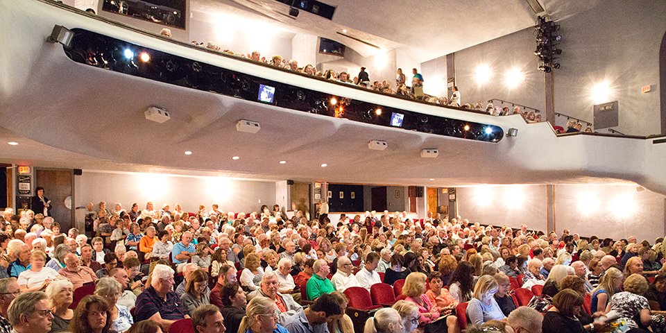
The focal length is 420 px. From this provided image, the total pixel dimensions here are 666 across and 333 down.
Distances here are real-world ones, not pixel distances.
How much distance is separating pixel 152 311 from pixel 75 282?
1.60 m

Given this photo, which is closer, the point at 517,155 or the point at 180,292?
the point at 180,292

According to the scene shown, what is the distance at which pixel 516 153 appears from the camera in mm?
10625

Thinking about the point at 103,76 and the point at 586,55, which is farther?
the point at 586,55

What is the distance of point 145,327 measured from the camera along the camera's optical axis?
2.19 metres

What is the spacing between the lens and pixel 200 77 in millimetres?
5711

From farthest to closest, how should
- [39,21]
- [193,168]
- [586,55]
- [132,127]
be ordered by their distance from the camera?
1. [586,55]
2. [193,168]
3. [132,127]
4. [39,21]

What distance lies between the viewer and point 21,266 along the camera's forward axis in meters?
4.34

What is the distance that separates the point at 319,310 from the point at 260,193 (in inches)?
471

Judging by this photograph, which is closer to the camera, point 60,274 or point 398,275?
point 60,274

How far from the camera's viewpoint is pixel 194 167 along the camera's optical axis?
396 inches

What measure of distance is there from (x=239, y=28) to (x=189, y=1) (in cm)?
302

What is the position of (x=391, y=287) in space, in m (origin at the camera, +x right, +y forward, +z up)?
(0.64, 4.62, -1.33)

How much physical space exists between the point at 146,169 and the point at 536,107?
12.4 metres

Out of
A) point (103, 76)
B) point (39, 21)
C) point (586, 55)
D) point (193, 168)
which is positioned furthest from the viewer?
point (586, 55)

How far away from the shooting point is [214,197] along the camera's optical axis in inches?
530

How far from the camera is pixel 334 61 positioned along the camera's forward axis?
1520 centimetres

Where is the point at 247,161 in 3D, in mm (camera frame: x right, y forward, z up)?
(-1987, 9781, 121)

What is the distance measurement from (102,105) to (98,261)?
212cm

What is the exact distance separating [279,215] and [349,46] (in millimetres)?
6850

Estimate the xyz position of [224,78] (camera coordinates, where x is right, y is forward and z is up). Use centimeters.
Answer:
(-154, 597, 125)

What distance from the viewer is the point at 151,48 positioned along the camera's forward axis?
16.9 feet

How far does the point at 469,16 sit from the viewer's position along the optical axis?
42.2ft
